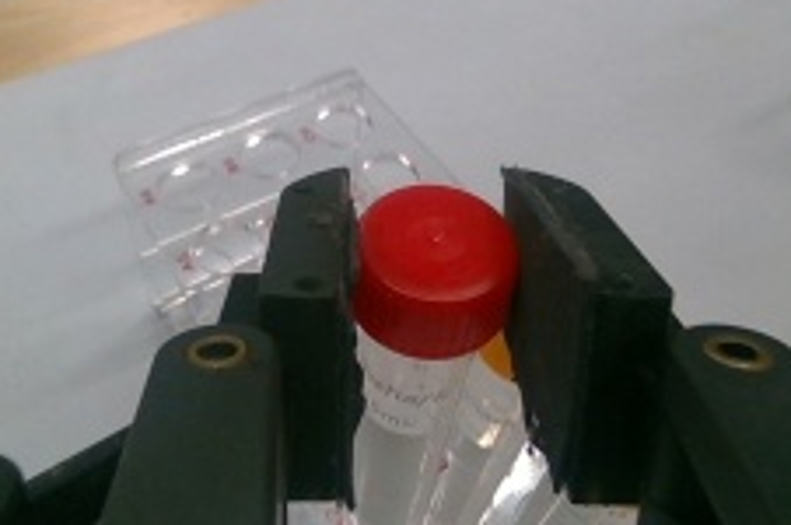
- Give me the width of the cap near 439,260, please. (in millimeters) Format: JSON
- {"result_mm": 19}
